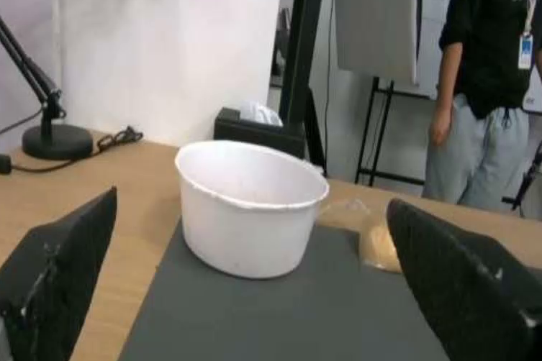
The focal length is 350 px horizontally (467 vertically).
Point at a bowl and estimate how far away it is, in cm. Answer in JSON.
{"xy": [250, 210], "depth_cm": 42.2}
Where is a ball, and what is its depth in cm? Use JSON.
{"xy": [380, 246], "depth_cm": 53.5}
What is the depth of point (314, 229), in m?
0.62
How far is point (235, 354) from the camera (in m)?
0.37
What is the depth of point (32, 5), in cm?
84.0
